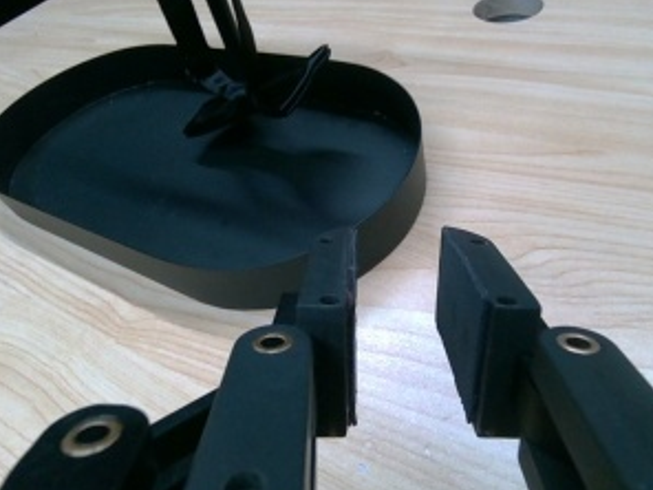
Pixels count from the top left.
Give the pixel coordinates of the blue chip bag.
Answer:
no blue chip bag visible
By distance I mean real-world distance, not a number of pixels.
Checking: how far is point (x=404, y=190) from point (x=259, y=316)?
Answer:
84 mm
